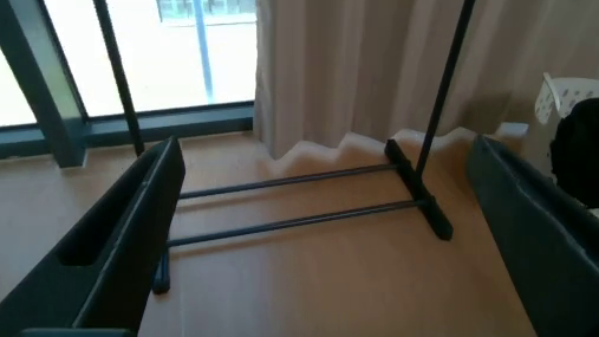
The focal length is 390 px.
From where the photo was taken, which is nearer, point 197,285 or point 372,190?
point 197,285

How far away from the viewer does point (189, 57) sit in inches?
49.69

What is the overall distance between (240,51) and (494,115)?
894mm

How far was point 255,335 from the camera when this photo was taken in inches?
32.86

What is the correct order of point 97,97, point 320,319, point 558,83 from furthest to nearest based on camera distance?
1. point 97,97
2. point 558,83
3. point 320,319

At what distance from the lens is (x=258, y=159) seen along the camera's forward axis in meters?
1.276

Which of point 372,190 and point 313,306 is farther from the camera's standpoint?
point 372,190

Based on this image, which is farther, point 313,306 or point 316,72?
point 316,72

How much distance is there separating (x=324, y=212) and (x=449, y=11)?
2.223ft

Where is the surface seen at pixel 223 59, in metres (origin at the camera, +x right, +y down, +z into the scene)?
(-0.254, -0.364, 1.290)

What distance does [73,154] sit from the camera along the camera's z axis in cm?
119.8

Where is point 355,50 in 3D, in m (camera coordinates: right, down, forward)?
(0.159, -0.341, 1.115)

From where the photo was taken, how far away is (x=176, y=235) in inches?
40.80

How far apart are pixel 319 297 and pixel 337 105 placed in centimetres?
56.7

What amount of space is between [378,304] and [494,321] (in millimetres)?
260

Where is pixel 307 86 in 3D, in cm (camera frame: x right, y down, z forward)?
(2.4, -24.5, 116.2)

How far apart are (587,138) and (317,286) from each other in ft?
2.245

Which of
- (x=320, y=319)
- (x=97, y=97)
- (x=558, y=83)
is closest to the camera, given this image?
(x=320, y=319)

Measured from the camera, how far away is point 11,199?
1.126 m

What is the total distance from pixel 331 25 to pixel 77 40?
77.4 cm

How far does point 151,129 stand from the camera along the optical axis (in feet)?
4.230

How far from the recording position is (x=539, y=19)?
112.4 cm

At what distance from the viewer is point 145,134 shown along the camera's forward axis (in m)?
1.291
